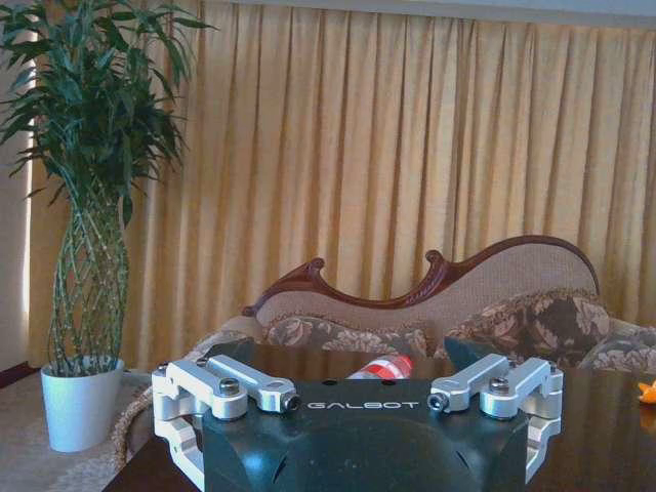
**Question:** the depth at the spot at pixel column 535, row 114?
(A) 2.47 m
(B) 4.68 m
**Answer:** A

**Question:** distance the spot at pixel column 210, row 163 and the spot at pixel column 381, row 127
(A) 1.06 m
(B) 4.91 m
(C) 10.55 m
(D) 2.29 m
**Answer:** A

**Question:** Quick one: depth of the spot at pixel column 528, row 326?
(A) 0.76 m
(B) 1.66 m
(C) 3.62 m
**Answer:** B

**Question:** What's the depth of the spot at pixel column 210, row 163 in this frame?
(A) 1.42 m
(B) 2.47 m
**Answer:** B

